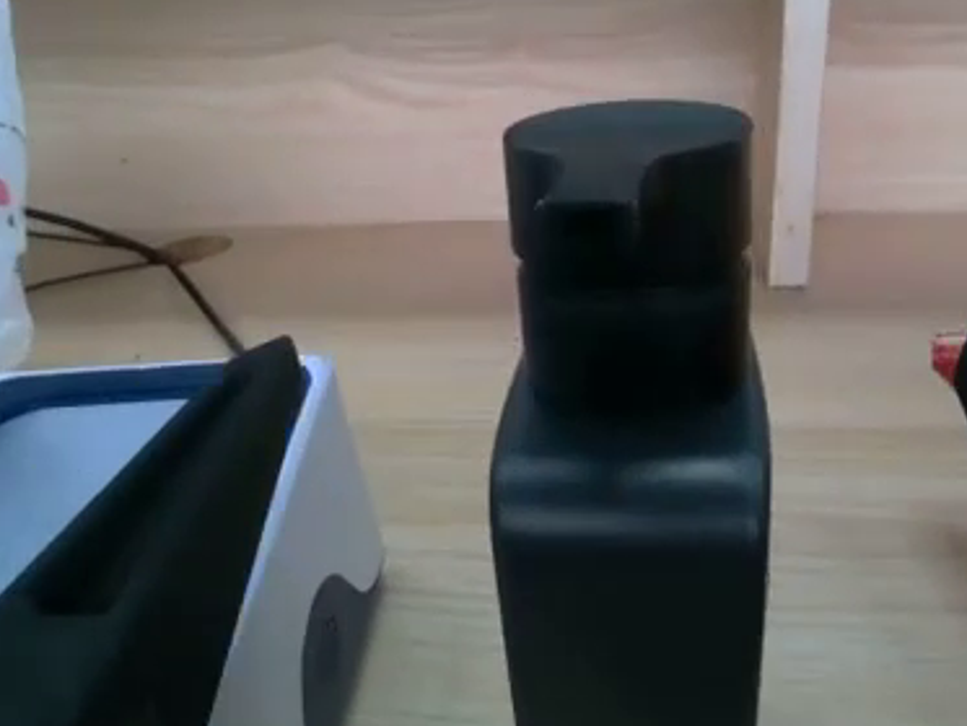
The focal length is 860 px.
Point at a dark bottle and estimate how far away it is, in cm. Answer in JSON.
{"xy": [628, 576], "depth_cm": 9.2}
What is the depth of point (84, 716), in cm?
6.7
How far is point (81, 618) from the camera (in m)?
0.074
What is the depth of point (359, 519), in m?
0.212
